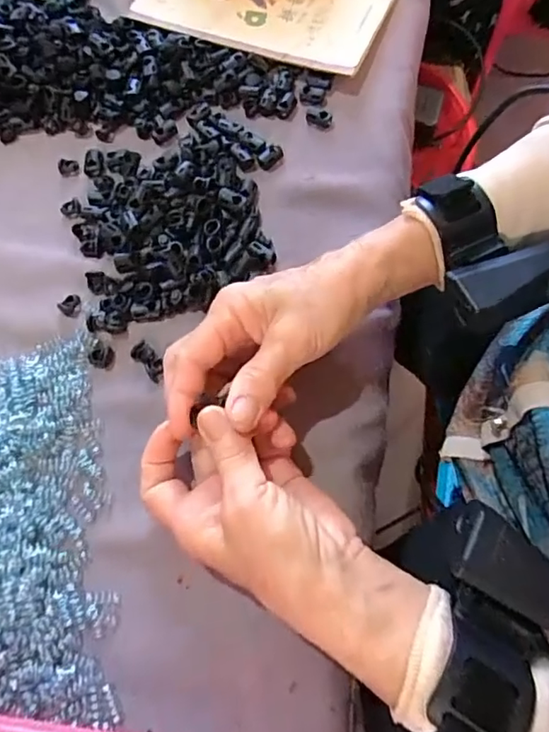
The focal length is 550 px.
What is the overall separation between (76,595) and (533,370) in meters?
0.274

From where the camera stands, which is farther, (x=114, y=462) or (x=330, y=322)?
(x=114, y=462)

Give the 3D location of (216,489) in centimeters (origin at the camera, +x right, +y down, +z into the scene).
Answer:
(-2.9, 5.8, 29.9)

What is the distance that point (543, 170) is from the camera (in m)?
0.295

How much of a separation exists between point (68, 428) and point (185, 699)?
152 mm

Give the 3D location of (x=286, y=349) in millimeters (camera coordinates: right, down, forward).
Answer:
(7, -13, 284)

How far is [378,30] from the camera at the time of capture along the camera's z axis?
1.367ft

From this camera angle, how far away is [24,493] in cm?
33.0

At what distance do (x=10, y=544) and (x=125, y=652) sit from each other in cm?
8.2

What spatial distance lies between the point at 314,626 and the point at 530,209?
0.242 m

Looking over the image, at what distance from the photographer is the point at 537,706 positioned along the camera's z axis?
243 millimetres

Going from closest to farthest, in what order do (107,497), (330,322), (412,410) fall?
(330,322)
(107,497)
(412,410)

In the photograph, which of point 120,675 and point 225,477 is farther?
point 120,675

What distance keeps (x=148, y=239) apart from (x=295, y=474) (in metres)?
0.185

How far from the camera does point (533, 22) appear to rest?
0.675 meters

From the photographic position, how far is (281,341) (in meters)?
0.285

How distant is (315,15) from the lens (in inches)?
16.66

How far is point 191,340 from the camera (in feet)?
0.959

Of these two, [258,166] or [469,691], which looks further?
[258,166]

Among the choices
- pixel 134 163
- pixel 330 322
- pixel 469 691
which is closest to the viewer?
pixel 469 691

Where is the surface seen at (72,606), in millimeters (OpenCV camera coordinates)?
(-103, 118, 316)

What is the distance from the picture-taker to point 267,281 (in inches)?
11.62

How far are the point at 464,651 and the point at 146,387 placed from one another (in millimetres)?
214
